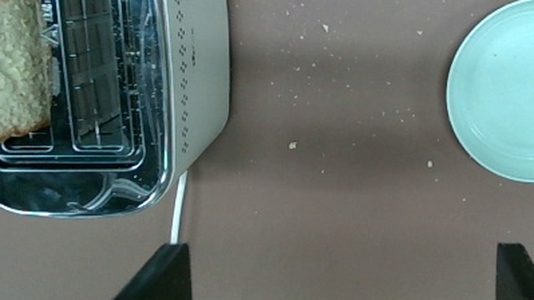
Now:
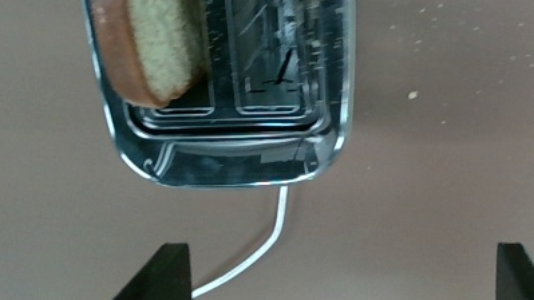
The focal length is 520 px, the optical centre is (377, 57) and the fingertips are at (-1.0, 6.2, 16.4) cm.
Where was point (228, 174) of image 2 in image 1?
[66, 203]
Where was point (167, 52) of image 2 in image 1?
[9, 98]
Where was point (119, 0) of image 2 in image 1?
out of view
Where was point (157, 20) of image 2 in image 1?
out of view
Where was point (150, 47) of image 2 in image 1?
out of view
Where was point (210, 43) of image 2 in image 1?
[50, 91]
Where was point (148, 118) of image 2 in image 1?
[0, 154]
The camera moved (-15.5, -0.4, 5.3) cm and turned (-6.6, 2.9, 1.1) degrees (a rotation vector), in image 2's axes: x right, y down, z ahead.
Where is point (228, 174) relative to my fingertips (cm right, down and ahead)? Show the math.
In image 1: (66, 203)
Lens distortion: small
With the camera's turn undone = (66, 203) rotated by (6.6, -2.9, -1.1) degrees = (40, 150)
Disparity in x = 40 - 228 = -188 px
Pixels from centre = 40 - 377 = -337 px
Depth = (focal length × move right - pixels from centre × move ahead) / disparity = (520 × (-15.5) - (-337) × 5.3) / (-188) = (-8060 - (-1786.1)) / (-188) = -6273.9 / (-188) = 33.4 cm
Right of the camera = (x - centre x) × depth / focal length = (228 - 377) × 33.4 / 520 = -9.6 cm
Down from the camera = (y - centre y) × depth / focal length = (174 - 57) × 33.4 / 520 = 7.5 cm
Offset = (right, down, depth) - fingertips = (-9.6, 7.5, 33.4) - (-1.0, 6.2, 16.4) = (-8.6, 1.3, 17.0) cm
Between the fingers? no
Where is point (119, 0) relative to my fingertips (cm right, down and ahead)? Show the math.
In image 1: out of view, so can't triangulate
Depth by eye ≈ 24.7 cm
Right of the camera = (x - centre x) × depth / focal length = (119 - 377) × 24.7 / 520 = -12.3 cm
Down from the camera = (y - centre y) × depth / focal length = (0 - 57) × 24.7 / 520 = -2.7 cm
Offset = (right, down, depth) - fingertips = (-12.3, -2.7, 24.7) - (-1.0, 6.2, 16.4) = (-11.3, -8.9, 8.3) cm
Between the fingers? no
